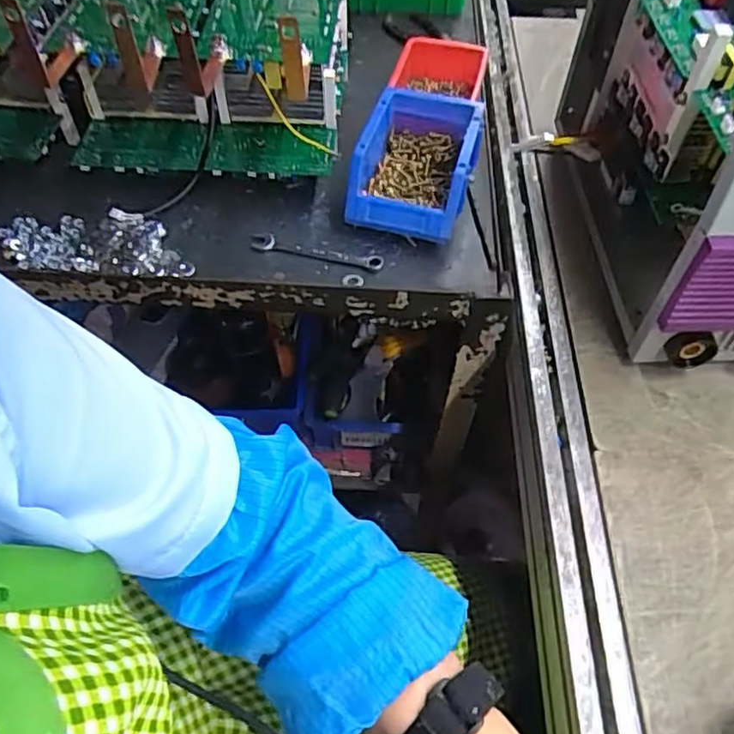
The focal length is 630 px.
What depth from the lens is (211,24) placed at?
2.104 ft

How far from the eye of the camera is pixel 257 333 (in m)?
0.798

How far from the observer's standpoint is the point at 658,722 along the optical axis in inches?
15.40

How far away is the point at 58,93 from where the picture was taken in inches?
26.31

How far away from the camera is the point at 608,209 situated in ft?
2.119

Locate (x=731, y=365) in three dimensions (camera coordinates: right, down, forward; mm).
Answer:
(322, -1, 557)

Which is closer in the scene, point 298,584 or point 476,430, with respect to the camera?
point 298,584

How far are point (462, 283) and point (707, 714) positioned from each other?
37.9 cm

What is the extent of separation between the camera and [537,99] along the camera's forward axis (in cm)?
90.8

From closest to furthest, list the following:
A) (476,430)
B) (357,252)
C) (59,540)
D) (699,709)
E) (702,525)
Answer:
1. (59,540)
2. (699,709)
3. (702,525)
4. (357,252)
5. (476,430)

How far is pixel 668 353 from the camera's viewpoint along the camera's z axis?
0.529m

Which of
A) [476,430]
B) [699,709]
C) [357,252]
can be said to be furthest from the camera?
[476,430]

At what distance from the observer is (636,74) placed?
1.900 ft

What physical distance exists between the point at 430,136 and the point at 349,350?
433 mm

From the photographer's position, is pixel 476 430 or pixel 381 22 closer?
pixel 381 22

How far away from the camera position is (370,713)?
0.301 metres

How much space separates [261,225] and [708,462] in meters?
0.457

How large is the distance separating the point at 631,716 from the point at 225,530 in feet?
0.967

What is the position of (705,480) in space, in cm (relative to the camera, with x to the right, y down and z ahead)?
(26.6, 8.9, 49.3)

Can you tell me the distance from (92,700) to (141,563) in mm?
86

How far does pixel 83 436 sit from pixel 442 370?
791 millimetres

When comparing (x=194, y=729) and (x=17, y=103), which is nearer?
(x=194, y=729)

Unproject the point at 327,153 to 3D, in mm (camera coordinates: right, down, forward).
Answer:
(-39, -211, 636)
